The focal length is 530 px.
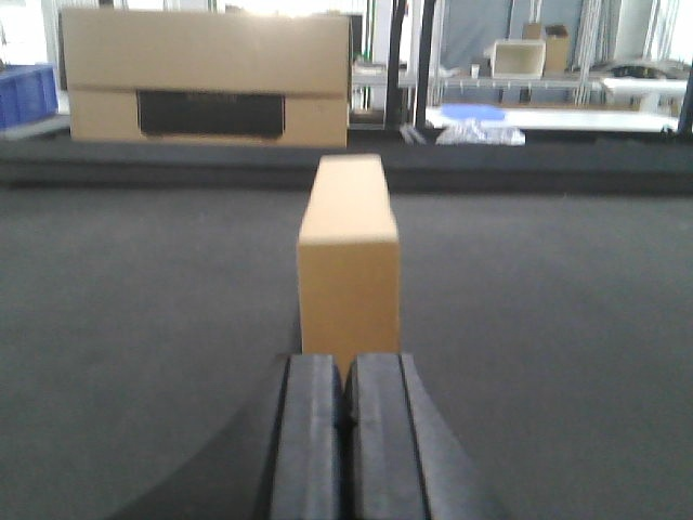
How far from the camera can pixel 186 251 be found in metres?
0.654

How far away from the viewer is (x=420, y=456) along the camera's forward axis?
3.63 inches

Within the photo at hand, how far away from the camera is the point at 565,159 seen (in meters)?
0.957

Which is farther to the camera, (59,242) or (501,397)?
(59,242)

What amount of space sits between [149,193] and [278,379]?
2.810ft

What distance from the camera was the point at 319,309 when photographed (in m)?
0.284

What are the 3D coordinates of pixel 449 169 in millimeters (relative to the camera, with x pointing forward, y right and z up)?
(957, 204, 127)

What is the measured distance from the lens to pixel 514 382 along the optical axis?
41.3 centimetres

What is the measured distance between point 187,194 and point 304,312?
26.25 inches

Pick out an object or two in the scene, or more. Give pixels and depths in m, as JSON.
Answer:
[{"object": "black panel", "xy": [206, 98], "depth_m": 0.921}]

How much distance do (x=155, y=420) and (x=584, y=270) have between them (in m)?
0.499

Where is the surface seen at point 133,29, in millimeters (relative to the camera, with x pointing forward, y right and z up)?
(890, -332, 349)

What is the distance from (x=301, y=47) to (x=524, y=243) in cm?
48.8

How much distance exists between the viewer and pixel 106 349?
0.448 meters

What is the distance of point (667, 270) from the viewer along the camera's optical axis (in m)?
0.638

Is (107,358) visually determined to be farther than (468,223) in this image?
No

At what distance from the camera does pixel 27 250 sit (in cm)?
65.6
